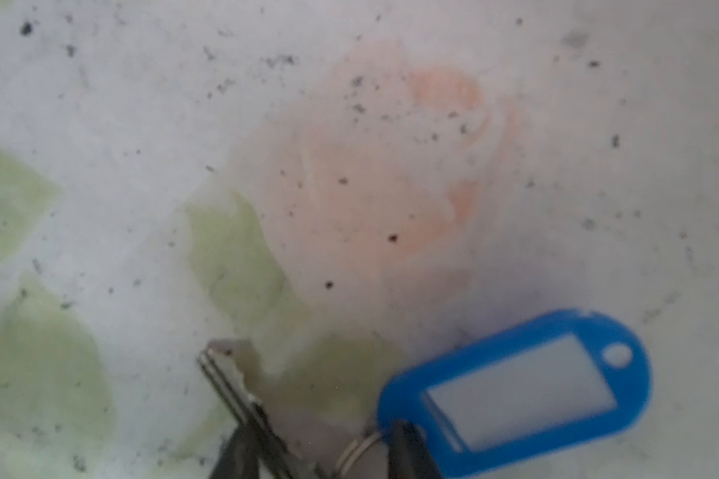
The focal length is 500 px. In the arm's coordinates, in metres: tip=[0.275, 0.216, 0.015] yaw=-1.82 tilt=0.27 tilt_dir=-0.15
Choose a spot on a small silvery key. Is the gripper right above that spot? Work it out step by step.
Small silvery key: pixel (238, 390)
Where the gripper would land: (317, 431)
Error right in the image ≈ -0.015 m
Error up in the image ≈ 0.010 m
Image right, in the arm's axes = (cos(yaw), sin(yaw)) = (cos(-1.82), sin(-1.82)) = (-0.247, -0.969)
Image up, in the arm's axes = (-sin(yaw), cos(yaw)) = (0.969, -0.247)
Move = error right × image right + error up × image up = -0.015 × (-0.247, -0.969) + 0.010 × (0.969, -0.247) = (0.013, 0.012) m
New position = tip + move = (0.275, 0.216) + (0.013, 0.012) = (0.288, 0.228) m
Distance to move = √(0.013² + 0.012²) = 0.018 m
Lined up (within 0.02 m)? 0.018 < 0.02, so yes
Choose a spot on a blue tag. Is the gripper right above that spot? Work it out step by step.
Blue tag: pixel (525, 393)
Where the gripper would land: (317, 431)
Error right in the image ≈ 0.041 m
Error up in the image ≈ 0.008 m
Image right, in the arm's axes = (cos(yaw), sin(yaw)) = (cos(-1.82), sin(-1.82)) = (-0.247, -0.969)
Image up, in the arm's axes = (-sin(yaw), cos(yaw)) = (0.969, -0.247)
Move = error right × image right + error up × image up = 0.041 × (-0.247, -0.969) + 0.008 × (0.969, -0.247) = (-0.002, -0.042) m
New position = tip + move = (0.275, 0.216) + (-0.002, -0.042) = (0.273, 0.174) m
Distance to move = √((-0.002)² + (-0.042)²) = 0.042 m
Lined up (within 0.02 m)? 0.042 ≥ 0.02, so no
